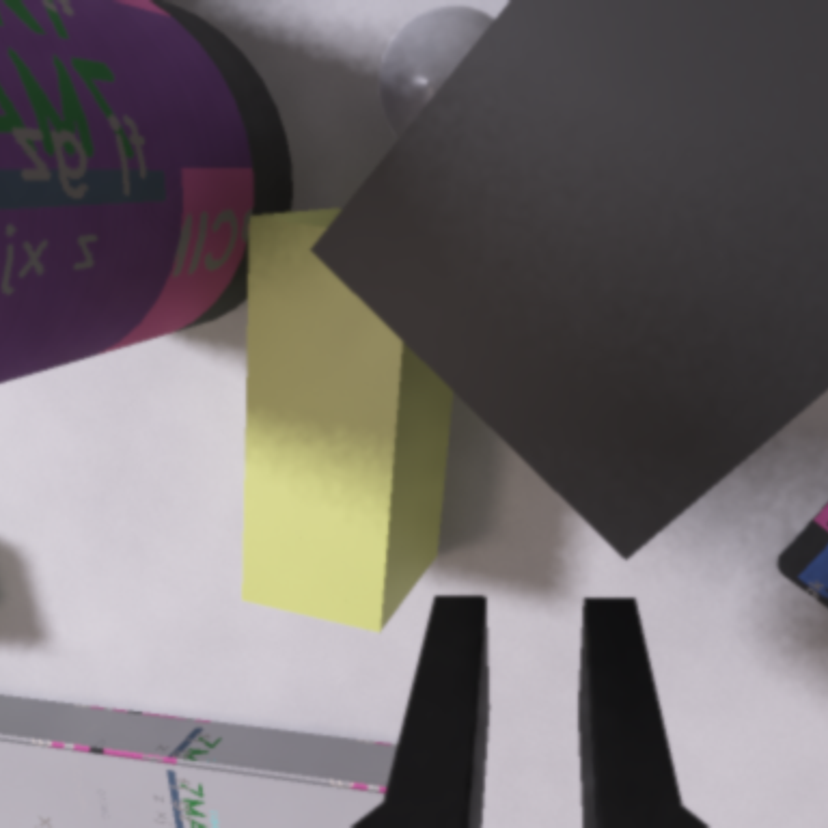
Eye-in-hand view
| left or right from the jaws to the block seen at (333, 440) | left |
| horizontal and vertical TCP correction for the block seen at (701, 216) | right 2 centimeters and up 6 centimeters |
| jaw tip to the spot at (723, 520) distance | 6 centimeters |
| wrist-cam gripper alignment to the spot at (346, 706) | left 4 centimeters and down 7 centimeters |
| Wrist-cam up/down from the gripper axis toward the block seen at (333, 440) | up |
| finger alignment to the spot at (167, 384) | left 8 centimeters and up 0 centimeters |
